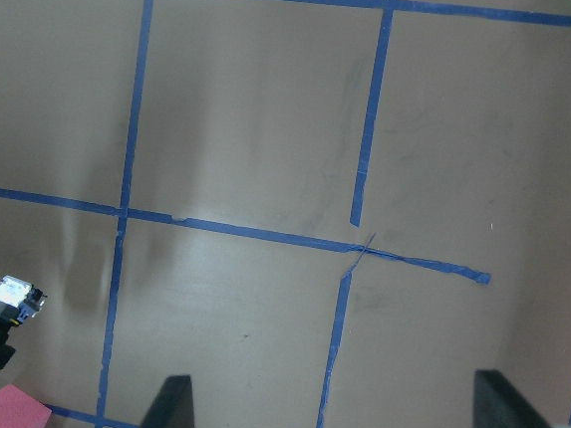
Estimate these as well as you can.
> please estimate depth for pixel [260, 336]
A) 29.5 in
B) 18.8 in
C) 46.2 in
B) 18.8 in
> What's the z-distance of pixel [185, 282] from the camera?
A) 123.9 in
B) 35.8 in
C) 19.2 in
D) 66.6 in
C) 19.2 in
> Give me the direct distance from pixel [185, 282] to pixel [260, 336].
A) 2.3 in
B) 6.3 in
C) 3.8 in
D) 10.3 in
C) 3.8 in
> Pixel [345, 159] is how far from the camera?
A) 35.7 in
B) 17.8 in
B) 17.8 in
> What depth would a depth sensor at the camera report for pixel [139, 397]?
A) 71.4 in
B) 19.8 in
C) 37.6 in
B) 19.8 in
